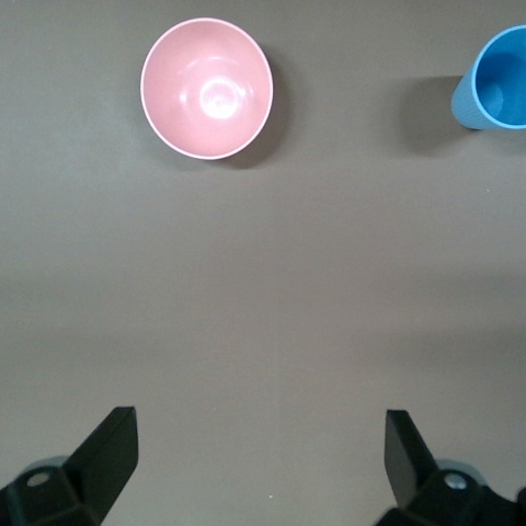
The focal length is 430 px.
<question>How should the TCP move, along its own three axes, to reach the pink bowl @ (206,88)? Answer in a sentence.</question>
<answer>Shift 81 mm left, 217 mm up and 327 mm forward.</answer>
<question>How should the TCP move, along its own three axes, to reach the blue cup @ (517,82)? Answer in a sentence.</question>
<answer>Shift 238 mm right, 211 mm up and 281 mm forward.</answer>
